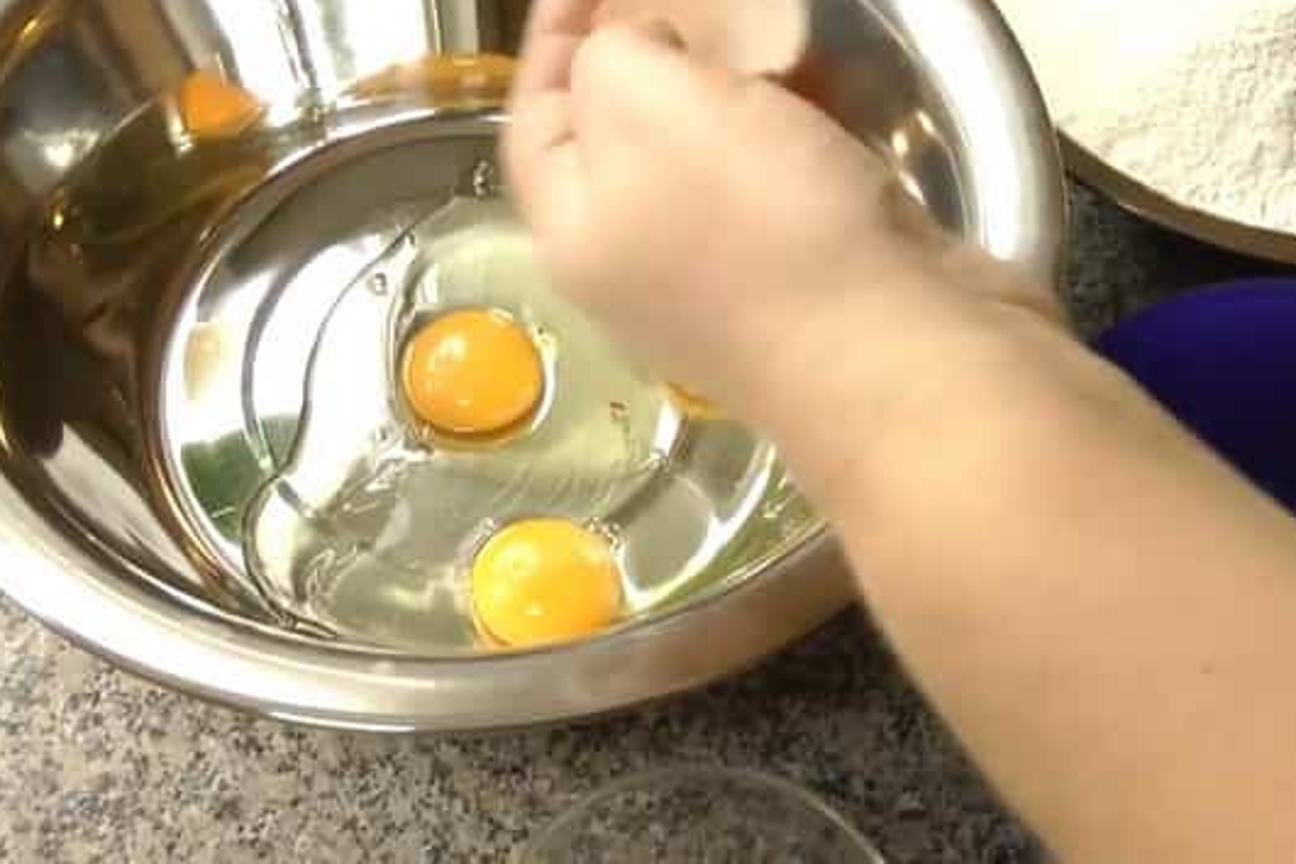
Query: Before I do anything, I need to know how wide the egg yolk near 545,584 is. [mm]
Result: 37
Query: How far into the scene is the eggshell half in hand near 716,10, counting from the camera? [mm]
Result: 626
